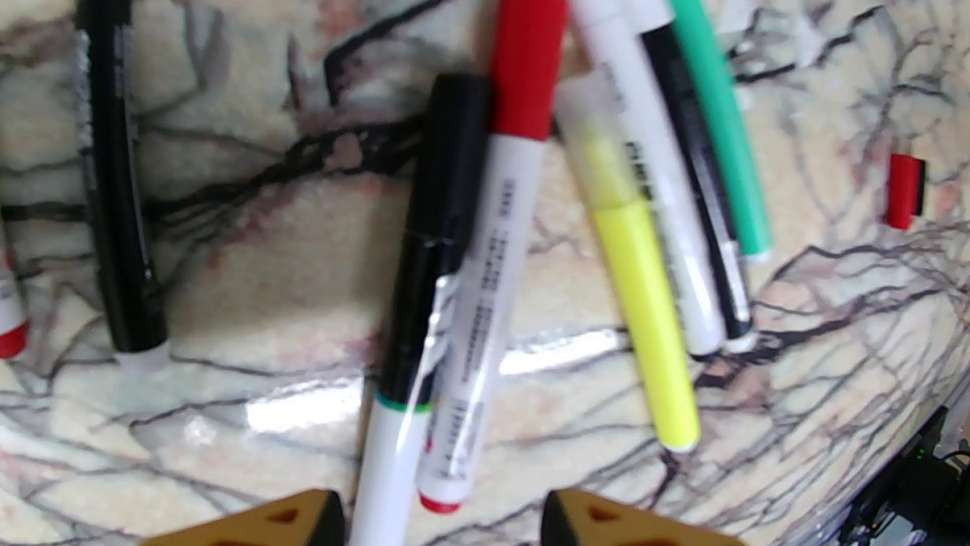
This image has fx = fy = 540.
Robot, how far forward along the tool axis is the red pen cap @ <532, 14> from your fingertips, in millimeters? It's 68 millimeters.
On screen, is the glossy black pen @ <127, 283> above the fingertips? Yes.
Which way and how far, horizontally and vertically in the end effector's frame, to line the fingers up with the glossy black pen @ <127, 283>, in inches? Shift 2.5 inches to the left and 1.1 inches up.
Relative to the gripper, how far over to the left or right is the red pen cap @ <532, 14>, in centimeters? 2.9 centimeters to the right, more or less.
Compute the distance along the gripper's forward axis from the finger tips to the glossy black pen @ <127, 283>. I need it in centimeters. Approximately 3.0 centimeters.
